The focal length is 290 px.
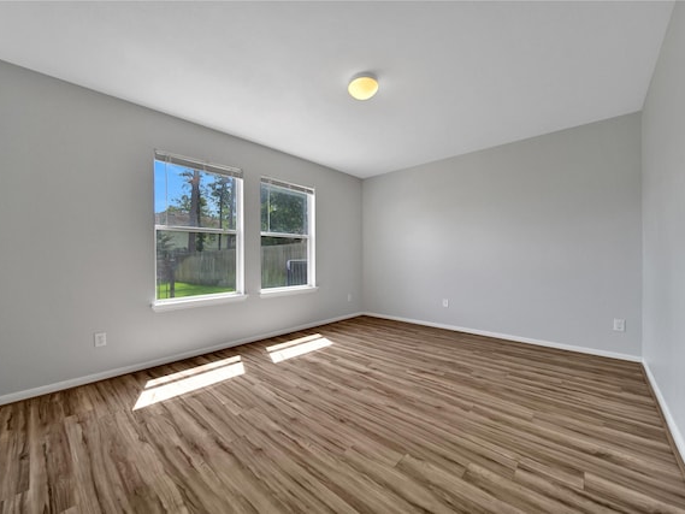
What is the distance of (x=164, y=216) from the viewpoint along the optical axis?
2.92 metres

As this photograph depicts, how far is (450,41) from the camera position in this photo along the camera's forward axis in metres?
2.04

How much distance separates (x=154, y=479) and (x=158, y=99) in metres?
3.01

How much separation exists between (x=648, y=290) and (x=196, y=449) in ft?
13.0

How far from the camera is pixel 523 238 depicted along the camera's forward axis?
12.6 feet

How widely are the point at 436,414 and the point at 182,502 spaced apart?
159 centimetres

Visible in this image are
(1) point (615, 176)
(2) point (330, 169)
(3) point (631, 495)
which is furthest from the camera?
(2) point (330, 169)

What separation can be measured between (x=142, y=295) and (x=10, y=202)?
118cm

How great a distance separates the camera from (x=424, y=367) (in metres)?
2.91

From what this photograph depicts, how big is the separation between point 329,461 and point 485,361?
220 cm

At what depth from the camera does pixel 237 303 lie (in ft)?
11.6

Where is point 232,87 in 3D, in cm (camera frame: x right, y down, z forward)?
(-98, -150, 248)

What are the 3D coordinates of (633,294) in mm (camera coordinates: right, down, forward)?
(3048, 393, 3174)

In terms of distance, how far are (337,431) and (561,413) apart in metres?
1.60

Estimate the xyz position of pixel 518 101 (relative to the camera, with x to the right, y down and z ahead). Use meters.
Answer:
(1.70, -1.51, 2.88)

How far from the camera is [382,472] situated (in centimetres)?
149

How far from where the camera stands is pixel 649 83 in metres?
2.64

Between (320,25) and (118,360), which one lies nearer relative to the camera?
(320,25)

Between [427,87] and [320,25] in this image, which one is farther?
[427,87]

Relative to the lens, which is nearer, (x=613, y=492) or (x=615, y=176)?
(x=613, y=492)

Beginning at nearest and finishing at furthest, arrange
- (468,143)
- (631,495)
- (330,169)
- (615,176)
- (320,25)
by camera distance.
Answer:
(631,495) < (320,25) < (615,176) < (468,143) < (330,169)

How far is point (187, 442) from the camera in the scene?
168 centimetres

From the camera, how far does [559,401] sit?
2.28 m
